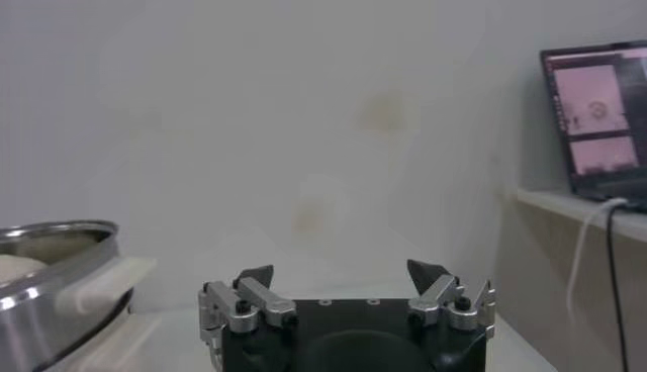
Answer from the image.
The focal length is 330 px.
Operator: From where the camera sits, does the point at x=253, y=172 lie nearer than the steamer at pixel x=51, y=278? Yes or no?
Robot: no
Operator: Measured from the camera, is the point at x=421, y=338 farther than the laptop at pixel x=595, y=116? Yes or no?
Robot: no
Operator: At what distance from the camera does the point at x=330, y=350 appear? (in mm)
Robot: It's about 130 millimeters away.
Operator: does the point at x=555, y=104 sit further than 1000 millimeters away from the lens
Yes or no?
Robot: no
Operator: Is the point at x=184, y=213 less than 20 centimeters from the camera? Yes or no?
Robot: no
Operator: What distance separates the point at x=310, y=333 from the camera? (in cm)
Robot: The depth is 14.2 centimeters.
